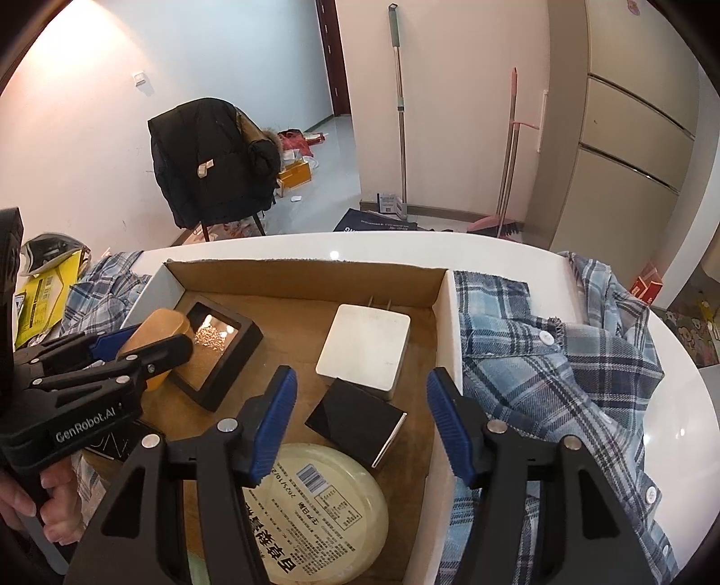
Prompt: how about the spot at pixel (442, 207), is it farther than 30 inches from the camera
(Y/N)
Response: Y

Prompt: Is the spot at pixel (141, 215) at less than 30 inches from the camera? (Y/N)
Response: N

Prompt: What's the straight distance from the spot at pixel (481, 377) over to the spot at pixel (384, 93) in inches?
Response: approximately 52.5 inches

